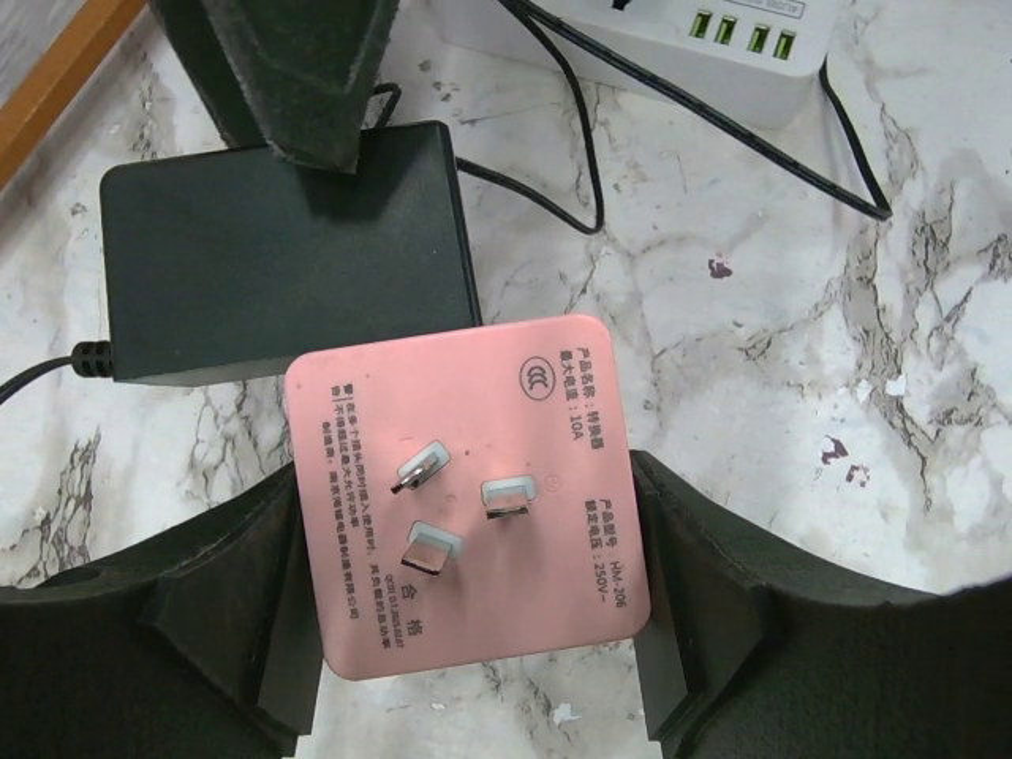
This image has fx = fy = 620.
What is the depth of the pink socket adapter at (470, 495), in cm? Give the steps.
Real size ≈ 5.8 cm
Opposite edges: (305, 520), (630, 472)
Size in pixels = √((630 - 305)² + (520 - 472)²) = 329 px
Depth = focal length × real size / size in pixels = 620 × 5.8 / 329 = 10.9 cm
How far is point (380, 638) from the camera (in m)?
0.11
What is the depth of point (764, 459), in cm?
22.3
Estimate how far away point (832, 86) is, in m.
0.25
